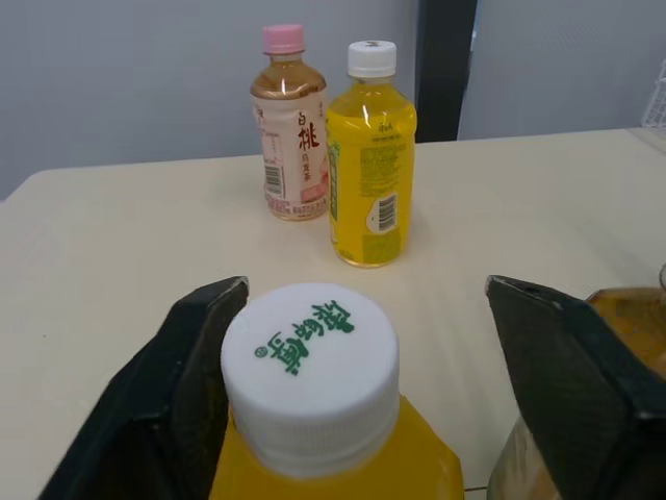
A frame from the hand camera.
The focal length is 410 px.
Depth reading at the spot at pixel (232, 227)?
Maybe 364 mm.
Can you measure the spot at pixel (606, 270) to the spot at pixel (283, 71)?
It comes to 281 mm.
Give the depth of the spot at pixel (606, 270) relative to the camera.
About 301 mm.
depth of the spot at pixel (266, 297)
It's 75 mm away.
